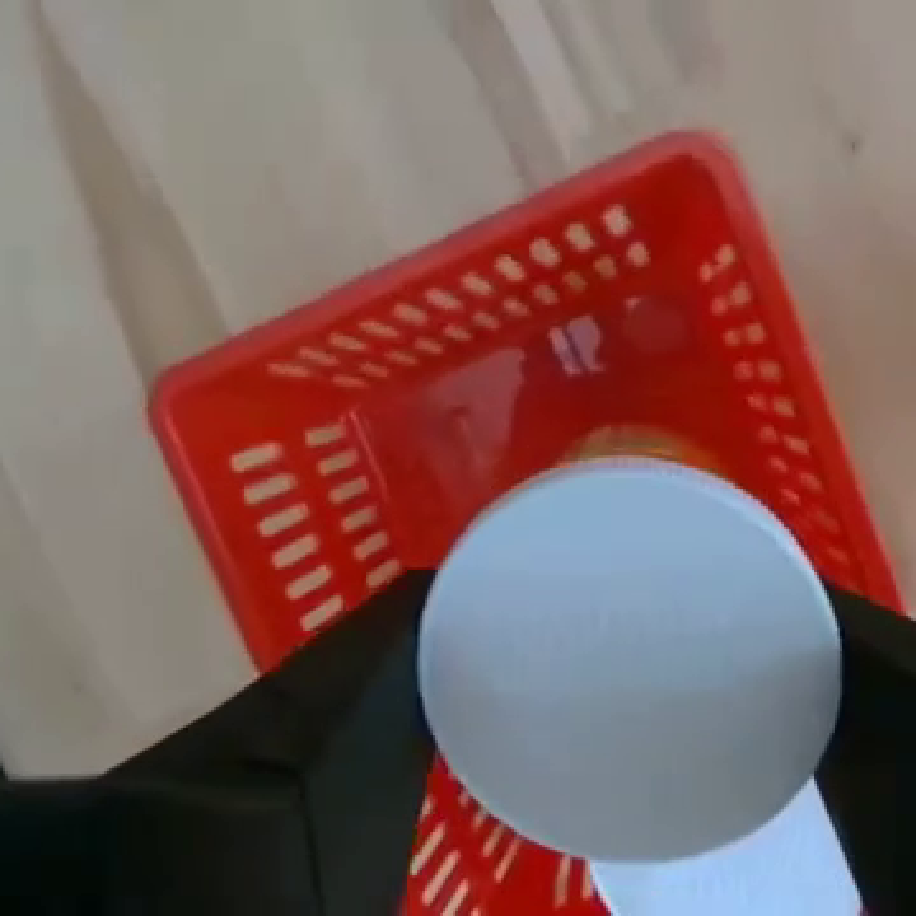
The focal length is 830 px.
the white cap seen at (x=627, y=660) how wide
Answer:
1.7 in
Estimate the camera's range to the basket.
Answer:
7.4 in
